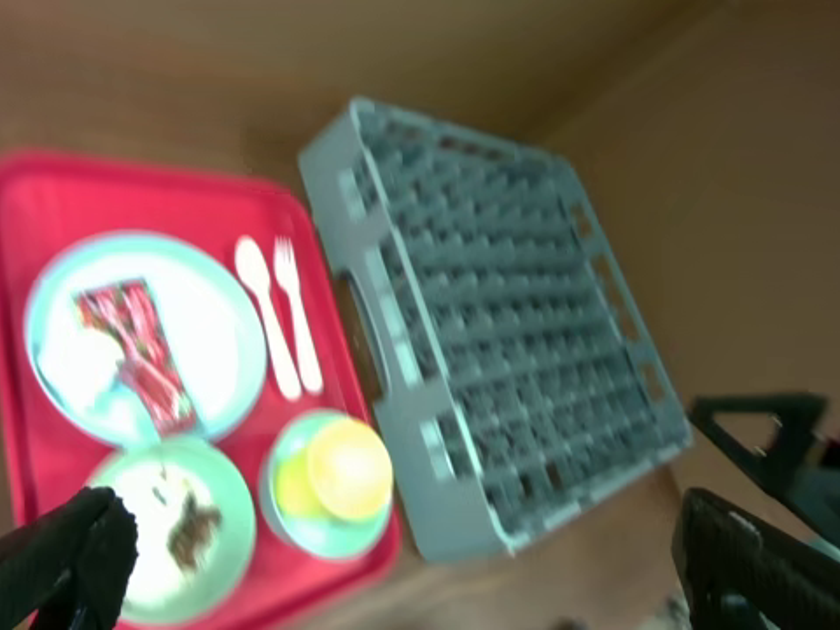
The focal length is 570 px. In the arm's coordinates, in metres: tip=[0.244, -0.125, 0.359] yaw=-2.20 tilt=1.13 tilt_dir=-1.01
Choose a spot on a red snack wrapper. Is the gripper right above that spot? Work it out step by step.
Red snack wrapper: at (116, 307)
Where the gripper would land: (24, 612)
Gap right in the picture: about -0.004 m
Gap up in the picture: about 0.216 m
Picture right, in the arm's axes = (cos(yaw), sin(yaw)) = (cos(-2.20), sin(-2.20)) = (-0.589, -0.808)
Picture up, in the arm's axes = (-sin(yaw), cos(yaw)) = (0.808, -0.589)
Move = gap right * picture right + gap up * picture up = -0.004 * (-0.589, -0.808) + 0.216 * (0.808, -0.589) = (0.177, -0.124) m
Target = tip + move = (0.244, -0.125) + (0.177, -0.124) = (0.421, -0.249) m
Distance to move = sqrt(0.177^2 + (-0.124)^2) = 0.216 m
Lined up (within 0.02 m)? 0.216 >= 0.02, so no
